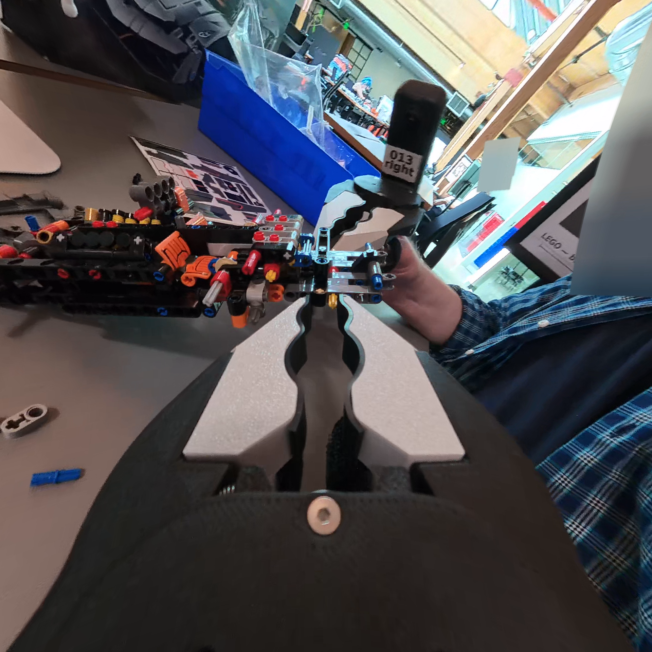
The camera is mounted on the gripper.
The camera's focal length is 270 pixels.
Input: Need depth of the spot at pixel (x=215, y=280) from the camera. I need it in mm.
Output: Close to 132 mm.
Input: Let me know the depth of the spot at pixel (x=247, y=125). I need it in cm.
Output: It's roughly 42.0 cm from the lens.
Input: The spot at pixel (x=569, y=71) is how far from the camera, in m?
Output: The spot at pixel (x=569, y=71) sits about 4.108 m away.
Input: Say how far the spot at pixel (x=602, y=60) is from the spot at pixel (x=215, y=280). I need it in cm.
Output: Looks like 621.8 cm.
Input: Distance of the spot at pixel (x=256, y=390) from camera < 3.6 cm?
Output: No
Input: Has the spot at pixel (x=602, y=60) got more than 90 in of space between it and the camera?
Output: Yes
